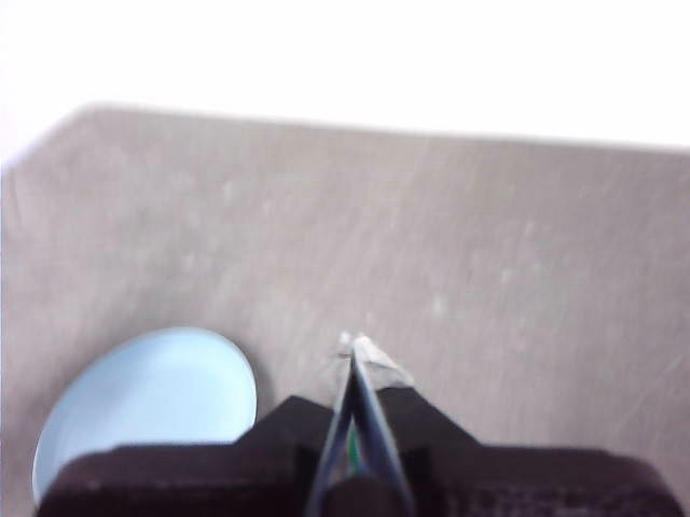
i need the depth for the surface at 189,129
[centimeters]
86.6

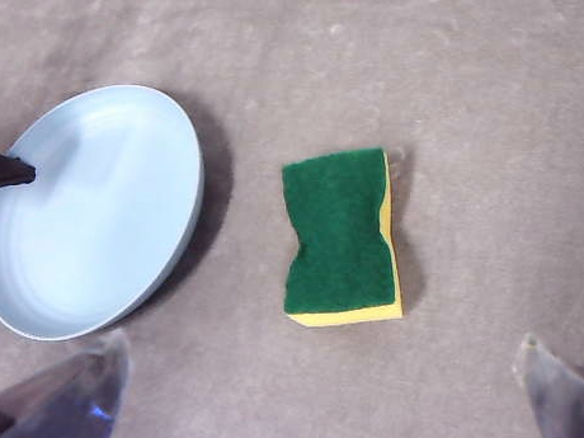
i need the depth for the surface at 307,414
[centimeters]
33.6

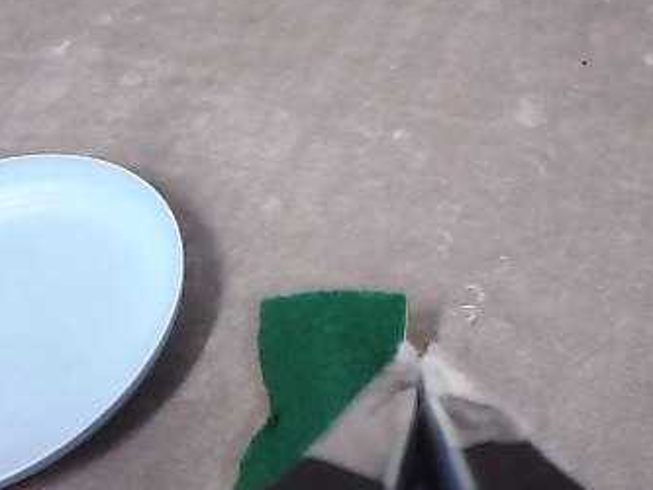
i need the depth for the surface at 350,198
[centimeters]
48.4

